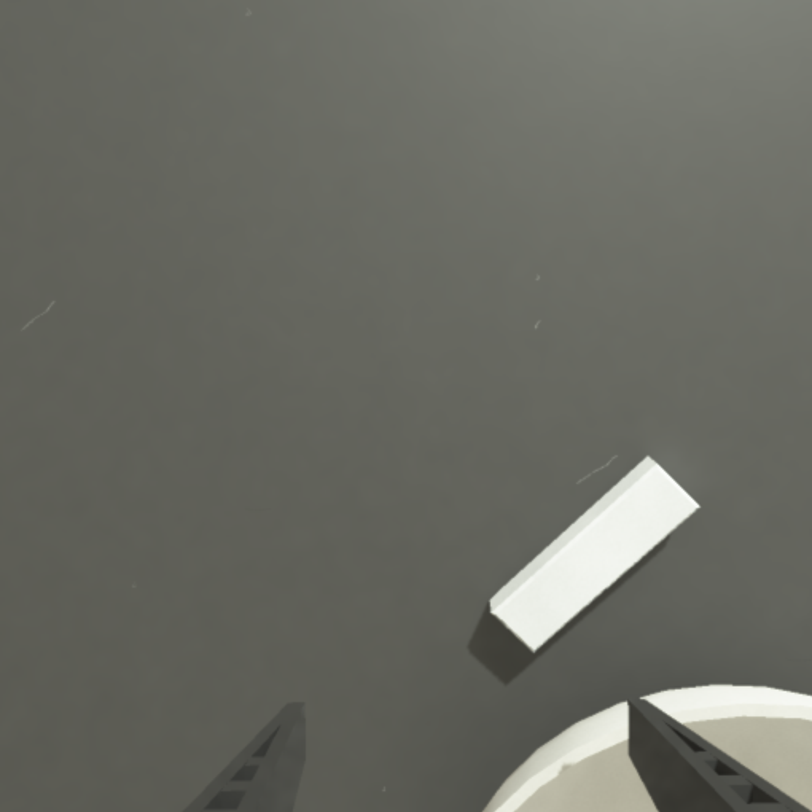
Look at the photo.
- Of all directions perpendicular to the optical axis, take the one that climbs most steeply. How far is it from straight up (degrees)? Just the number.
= 79
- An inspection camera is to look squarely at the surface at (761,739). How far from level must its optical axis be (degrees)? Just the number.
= 62
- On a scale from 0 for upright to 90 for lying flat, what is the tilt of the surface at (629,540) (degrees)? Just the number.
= 90
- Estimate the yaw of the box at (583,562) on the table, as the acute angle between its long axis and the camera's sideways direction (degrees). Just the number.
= 46
